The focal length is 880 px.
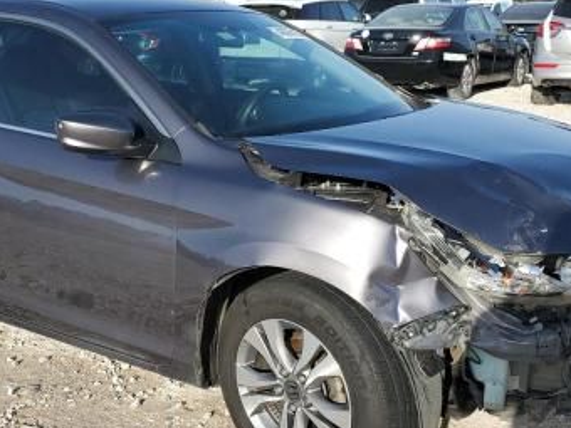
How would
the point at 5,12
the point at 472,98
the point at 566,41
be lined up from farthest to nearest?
the point at 472,98 > the point at 566,41 > the point at 5,12

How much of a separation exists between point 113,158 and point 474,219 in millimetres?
1378

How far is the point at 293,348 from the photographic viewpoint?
3.10 metres

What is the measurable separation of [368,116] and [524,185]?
0.96 meters

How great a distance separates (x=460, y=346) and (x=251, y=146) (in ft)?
3.40

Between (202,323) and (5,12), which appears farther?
(5,12)

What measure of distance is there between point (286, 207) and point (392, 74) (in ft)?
35.6

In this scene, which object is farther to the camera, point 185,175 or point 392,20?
point 392,20

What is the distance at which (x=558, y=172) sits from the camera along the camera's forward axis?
321cm

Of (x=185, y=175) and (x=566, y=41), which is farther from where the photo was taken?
(x=566, y=41)

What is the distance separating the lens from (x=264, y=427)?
3196 millimetres

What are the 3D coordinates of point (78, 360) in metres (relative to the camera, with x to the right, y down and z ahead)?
(-1.02, 0.72, 4.24)

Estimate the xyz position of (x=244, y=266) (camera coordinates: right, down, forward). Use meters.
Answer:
(-0.14, 0.18, 3.03)

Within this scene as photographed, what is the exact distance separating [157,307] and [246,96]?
38.3 inches

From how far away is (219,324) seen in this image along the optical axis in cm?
326

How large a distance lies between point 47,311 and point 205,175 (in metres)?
1.02

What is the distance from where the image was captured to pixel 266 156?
3137mm

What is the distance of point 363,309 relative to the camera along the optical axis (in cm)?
286

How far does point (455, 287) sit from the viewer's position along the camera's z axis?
9.12 ft

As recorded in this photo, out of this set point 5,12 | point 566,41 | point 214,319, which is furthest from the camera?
point 566,41

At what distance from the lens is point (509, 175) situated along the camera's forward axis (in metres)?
3.06

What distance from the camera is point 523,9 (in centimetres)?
2294

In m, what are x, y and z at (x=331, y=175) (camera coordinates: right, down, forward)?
(0.15, -0.13, 2.99)
